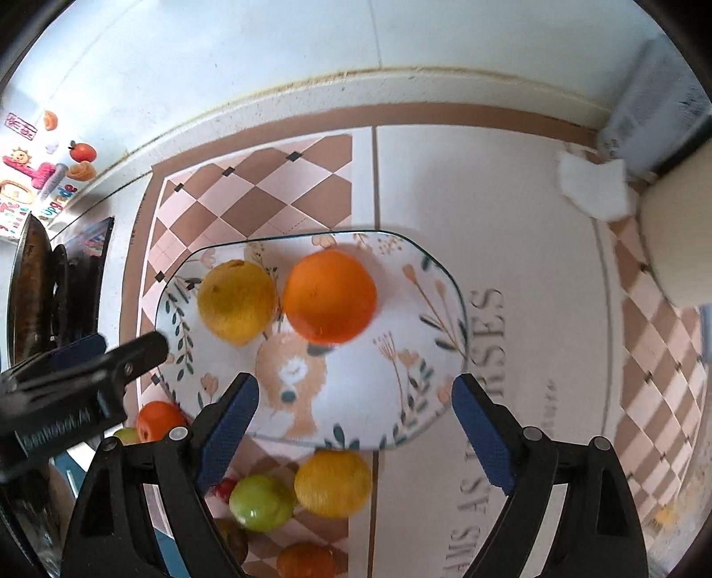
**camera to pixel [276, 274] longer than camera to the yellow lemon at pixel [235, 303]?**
Yep.

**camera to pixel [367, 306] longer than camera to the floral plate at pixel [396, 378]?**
Nope.

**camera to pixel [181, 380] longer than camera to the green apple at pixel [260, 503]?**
Yep.

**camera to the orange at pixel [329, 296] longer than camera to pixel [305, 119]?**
Nope.

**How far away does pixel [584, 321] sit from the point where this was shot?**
About 18.0 centimeters.

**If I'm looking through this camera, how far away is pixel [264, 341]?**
About 22.0 centimeters.

